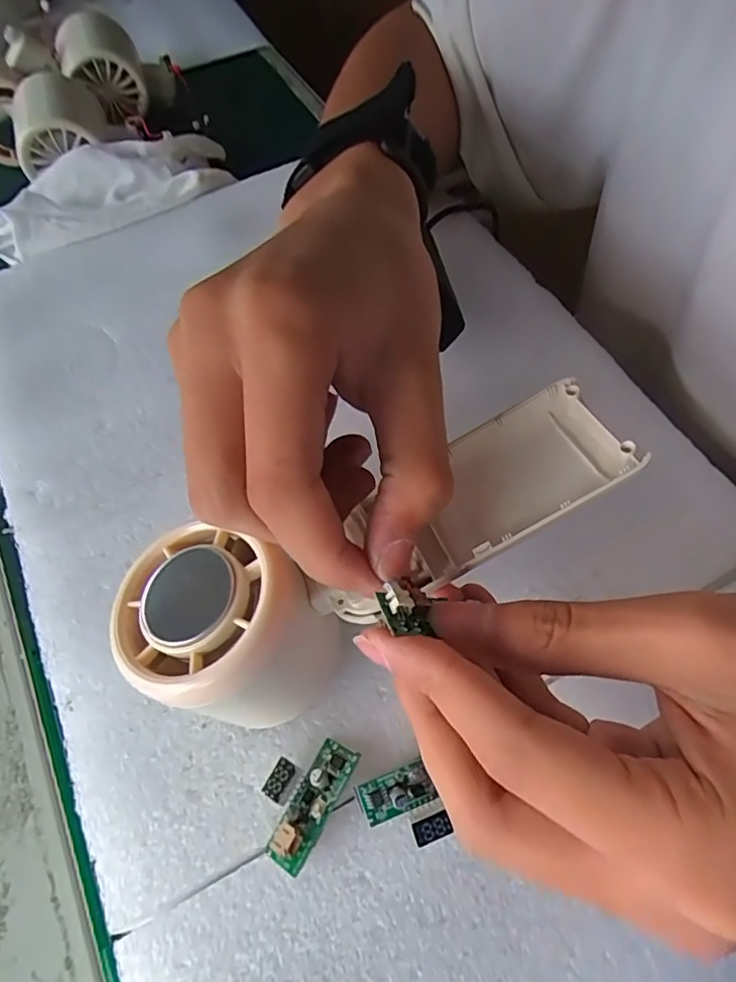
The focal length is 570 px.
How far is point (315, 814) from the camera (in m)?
0.176
